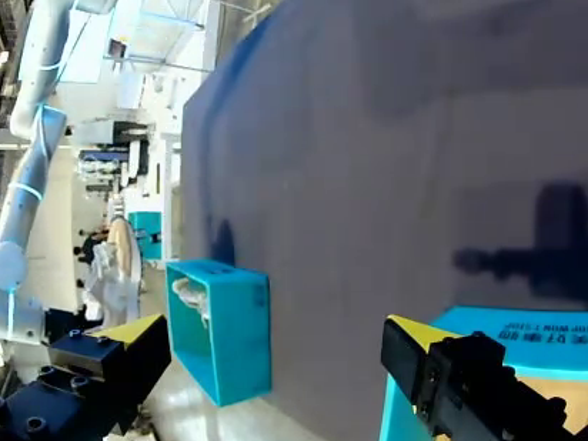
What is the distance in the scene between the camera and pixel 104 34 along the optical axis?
1.51 metres

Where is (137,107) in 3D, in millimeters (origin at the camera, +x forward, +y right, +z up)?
(3261, -1968, 1418)

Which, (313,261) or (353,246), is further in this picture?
(313,261)

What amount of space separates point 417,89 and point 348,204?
20.4 cm

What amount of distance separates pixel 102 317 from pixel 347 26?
2.534 ft

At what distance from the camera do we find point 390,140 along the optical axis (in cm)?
39.8

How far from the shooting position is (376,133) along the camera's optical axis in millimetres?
418

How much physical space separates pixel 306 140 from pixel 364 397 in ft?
1.52

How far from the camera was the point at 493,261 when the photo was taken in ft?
0.94

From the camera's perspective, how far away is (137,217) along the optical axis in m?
1.56

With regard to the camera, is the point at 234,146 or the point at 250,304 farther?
the point at 234,146

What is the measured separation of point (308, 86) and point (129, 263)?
520 millimetres

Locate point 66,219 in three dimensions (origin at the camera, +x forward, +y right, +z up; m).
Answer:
(5.942, -5.620, -0.031)

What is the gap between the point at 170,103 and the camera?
3.61m

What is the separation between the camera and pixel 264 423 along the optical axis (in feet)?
7.22

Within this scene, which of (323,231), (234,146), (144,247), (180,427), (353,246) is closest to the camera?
(353,246)

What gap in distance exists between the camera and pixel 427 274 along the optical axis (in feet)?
1.17

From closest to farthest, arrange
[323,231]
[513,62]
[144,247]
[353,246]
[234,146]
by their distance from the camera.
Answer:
[513,62], [353,246], [323,231], [234,146], [144,247]

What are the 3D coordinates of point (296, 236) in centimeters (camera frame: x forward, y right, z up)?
(57.3, 0.4, -3.0)

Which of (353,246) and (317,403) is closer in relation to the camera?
(353,246)

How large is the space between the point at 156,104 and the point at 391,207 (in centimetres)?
409.9

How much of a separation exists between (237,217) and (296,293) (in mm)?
281

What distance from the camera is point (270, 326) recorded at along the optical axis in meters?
0.65
